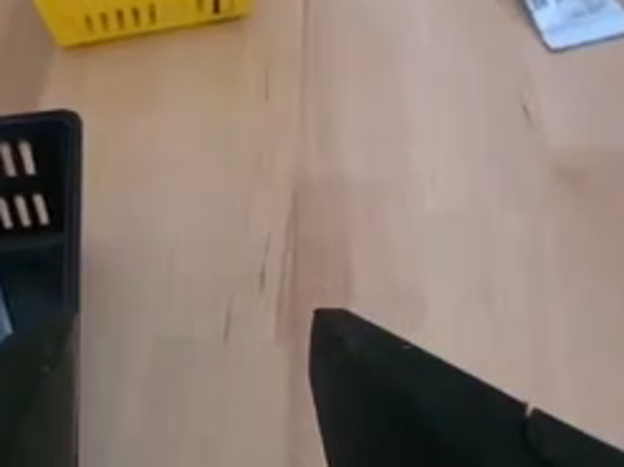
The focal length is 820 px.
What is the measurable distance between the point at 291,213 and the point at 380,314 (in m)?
0.051

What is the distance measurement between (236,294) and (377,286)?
0.048 metres

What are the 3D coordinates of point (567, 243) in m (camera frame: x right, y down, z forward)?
(0.084, 0.003, 0.307)

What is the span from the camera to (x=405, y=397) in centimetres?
8.3

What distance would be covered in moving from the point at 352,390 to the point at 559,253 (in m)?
0.223

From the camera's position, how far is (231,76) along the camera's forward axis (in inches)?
13.79

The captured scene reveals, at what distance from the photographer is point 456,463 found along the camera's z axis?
7.4cm

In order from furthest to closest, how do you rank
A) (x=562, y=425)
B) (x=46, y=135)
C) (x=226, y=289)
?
1. (x=226, y=289)
2. (x=46, y=135)
3. (x=562, y=425)

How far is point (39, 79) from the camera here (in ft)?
1.136

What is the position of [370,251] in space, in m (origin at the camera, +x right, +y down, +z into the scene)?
(0.018, 0.006, 0.300)

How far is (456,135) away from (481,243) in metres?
0.051

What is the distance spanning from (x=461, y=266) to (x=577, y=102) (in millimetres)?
94

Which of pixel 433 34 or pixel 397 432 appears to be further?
pixel 433 34

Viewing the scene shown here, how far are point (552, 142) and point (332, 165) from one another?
0.082 meters

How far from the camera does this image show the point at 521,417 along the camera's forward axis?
80 millimetres

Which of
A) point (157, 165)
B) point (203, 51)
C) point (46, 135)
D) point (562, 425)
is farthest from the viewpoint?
point (203, 51)

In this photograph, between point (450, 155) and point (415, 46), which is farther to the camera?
point (415, 46)

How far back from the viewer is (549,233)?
0.308 m

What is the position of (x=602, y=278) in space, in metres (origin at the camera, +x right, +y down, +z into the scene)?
(0.093, 0.015, 0.299)

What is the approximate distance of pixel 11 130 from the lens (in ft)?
0.854

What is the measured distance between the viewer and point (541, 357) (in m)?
0.280

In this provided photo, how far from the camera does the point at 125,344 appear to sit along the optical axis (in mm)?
273

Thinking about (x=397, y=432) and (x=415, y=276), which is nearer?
(x=397, y=432)
